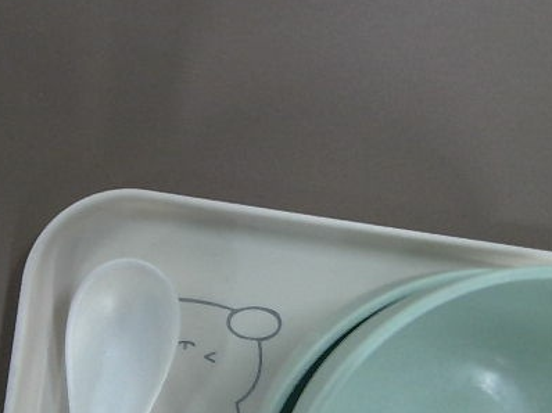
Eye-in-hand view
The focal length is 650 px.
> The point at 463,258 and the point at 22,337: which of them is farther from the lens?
point at 463,258
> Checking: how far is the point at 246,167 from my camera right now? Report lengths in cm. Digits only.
22.7
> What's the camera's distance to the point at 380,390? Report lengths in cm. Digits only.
20.6
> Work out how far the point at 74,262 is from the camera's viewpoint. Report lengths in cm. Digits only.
21.3
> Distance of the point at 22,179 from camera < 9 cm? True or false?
false
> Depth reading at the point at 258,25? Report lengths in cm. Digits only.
22.4
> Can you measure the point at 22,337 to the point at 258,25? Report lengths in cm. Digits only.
13.2
